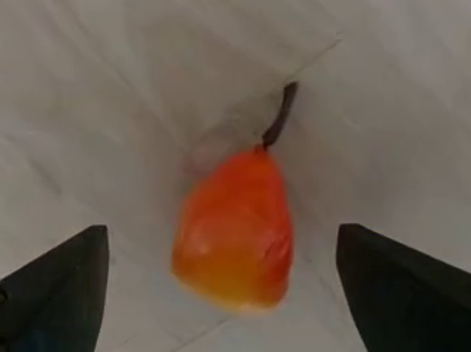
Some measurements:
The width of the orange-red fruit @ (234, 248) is 2.4 cm.
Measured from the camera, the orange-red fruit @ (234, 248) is 9.7 cm away.
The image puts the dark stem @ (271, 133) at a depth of 11.1 cm.
